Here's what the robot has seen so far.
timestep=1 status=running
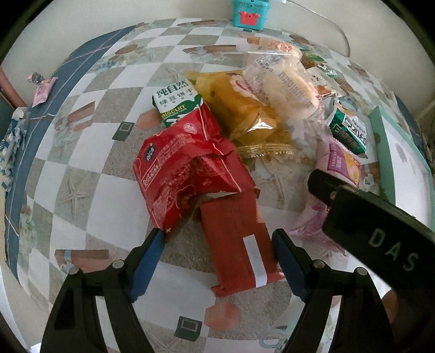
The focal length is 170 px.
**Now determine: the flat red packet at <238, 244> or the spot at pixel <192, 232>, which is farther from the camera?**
The spot at pixel <192, 232>

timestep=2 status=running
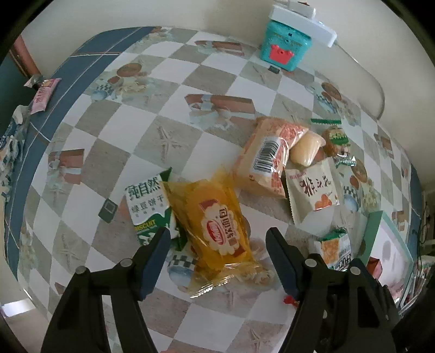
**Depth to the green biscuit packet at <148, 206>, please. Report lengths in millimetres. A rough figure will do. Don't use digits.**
One hundred forty-two millimetres

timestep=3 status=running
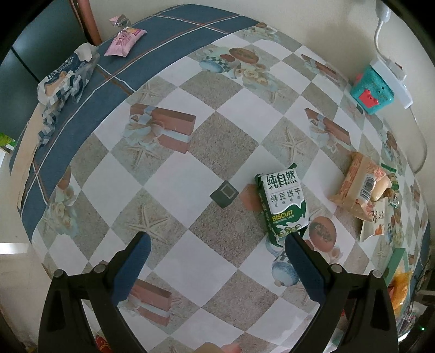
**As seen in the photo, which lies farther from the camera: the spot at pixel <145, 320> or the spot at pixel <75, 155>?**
The spot at pixel <75, 155>

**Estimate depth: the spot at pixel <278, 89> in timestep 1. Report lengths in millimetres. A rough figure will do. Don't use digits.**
One hundred nine millimetres

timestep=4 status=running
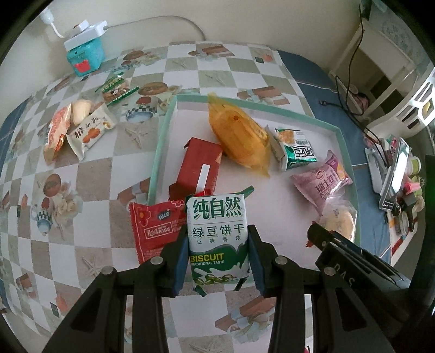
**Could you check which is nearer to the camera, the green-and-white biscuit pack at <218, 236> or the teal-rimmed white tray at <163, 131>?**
The green-and-white biscuit pack

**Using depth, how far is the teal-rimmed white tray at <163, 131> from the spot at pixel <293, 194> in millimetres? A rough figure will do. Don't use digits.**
One hundred ninety millimetres

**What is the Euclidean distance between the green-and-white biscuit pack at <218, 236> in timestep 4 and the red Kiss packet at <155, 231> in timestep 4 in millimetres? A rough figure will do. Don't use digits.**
Sixty-two millimetres

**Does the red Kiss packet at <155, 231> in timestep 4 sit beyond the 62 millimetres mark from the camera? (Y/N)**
Y

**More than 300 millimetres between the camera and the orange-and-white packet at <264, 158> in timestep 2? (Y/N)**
N

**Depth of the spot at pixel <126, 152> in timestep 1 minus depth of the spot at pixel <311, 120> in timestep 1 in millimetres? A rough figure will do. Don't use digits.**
Thirty-two millimetres

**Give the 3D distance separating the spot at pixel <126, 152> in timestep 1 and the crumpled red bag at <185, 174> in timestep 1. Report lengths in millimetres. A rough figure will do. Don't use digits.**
Eighty-eight millimetres

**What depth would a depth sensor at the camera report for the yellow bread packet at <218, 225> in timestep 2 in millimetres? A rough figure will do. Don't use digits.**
One hundred twenty-five millimetres

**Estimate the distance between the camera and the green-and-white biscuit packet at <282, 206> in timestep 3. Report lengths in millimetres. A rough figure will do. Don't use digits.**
One hundred forty-nine millimetres

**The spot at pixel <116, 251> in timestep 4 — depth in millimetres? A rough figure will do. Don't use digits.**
One hundred sixty-six millimetres

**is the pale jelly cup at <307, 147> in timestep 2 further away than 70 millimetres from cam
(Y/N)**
Y

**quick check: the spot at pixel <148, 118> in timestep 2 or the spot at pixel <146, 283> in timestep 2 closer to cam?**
The spot at pixel <146, 283> in timestep 2

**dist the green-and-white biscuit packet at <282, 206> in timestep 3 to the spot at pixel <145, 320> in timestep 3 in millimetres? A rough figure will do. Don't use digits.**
Two hundred four millimetres

